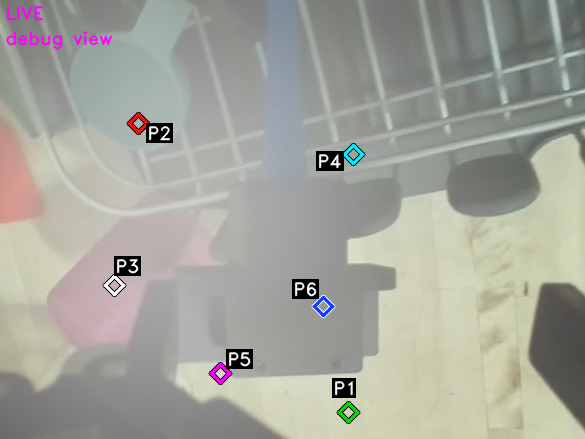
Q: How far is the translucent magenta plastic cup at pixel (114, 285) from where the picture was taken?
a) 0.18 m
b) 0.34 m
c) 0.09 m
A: b)
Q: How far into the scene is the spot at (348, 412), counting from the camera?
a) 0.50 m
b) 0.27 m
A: a)
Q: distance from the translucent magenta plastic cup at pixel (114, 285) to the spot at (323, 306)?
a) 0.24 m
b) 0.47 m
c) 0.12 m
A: c)
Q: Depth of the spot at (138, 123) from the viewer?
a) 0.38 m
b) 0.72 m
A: a)
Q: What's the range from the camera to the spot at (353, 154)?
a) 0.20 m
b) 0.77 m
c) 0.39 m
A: c)
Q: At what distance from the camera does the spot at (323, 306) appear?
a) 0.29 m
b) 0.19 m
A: a)
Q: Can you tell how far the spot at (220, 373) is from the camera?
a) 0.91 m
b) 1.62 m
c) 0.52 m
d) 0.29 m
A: c)
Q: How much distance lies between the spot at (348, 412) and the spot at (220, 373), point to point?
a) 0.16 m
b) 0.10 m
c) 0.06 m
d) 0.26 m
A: b)
